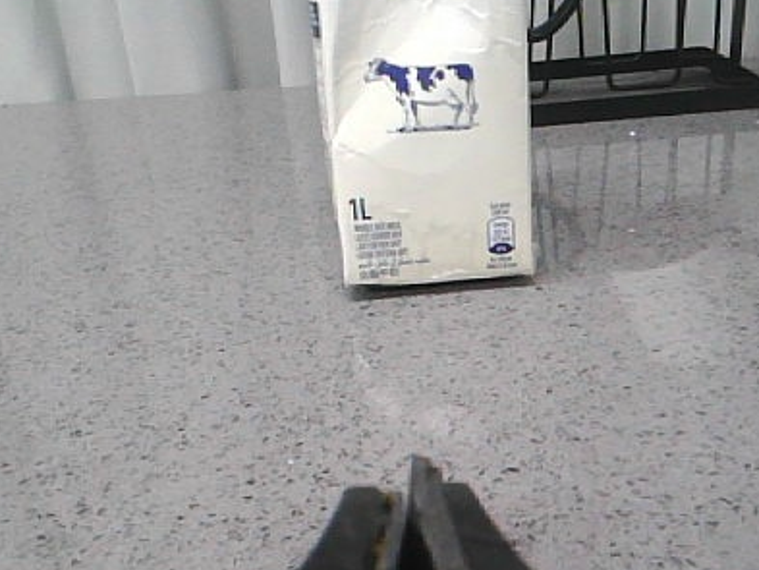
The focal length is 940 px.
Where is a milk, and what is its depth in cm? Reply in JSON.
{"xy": [421, 122], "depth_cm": 33.8}
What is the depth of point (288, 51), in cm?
73.8
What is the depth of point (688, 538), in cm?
22.9
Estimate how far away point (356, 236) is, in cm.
35.5
